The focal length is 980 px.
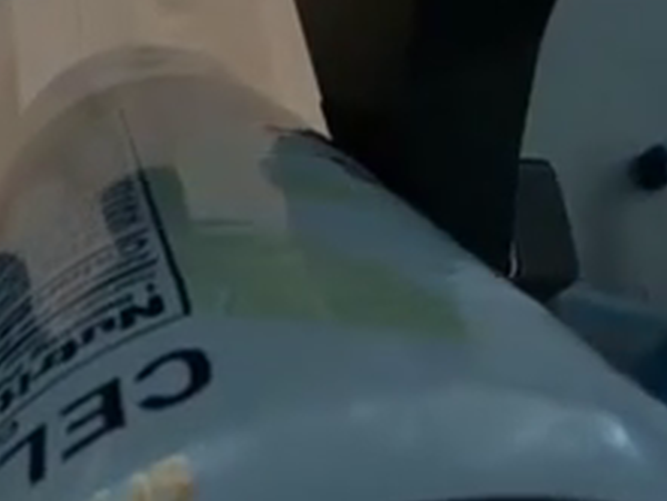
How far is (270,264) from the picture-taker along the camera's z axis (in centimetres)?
8.1

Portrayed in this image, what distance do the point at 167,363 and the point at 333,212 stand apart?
0.098ft

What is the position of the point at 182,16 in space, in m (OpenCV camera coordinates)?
(-0.059, -0.090, 0.378)

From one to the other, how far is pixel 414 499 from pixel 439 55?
0.070m

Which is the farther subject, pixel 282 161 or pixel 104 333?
pixel 282 161

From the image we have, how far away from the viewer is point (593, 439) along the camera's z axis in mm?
65

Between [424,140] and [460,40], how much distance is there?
13mm

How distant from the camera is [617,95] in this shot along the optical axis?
168.7cm

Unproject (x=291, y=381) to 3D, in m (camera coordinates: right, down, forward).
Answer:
(-0.003, 0.009, 0.064)

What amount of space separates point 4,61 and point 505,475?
319 millimetres

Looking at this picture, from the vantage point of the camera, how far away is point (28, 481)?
63 mm

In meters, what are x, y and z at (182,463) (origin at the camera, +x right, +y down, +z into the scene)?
(-0.009, 0.013, 0.059)

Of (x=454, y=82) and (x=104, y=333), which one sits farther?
(x=454, y=82)

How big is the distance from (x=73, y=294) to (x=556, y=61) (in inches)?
64.92

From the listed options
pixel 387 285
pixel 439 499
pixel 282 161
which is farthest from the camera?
pixel 282 161

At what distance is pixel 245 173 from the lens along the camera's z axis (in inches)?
4.00

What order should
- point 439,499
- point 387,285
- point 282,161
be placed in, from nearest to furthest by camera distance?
point 439,499
point 387,285
point 282,161

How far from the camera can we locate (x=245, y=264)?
8.1 cm

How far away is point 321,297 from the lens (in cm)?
7.5

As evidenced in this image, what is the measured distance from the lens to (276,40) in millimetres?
391

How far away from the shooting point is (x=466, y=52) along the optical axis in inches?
4.62

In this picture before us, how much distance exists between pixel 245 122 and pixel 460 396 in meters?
0.063

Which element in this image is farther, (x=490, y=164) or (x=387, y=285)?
(x=490, y=164)
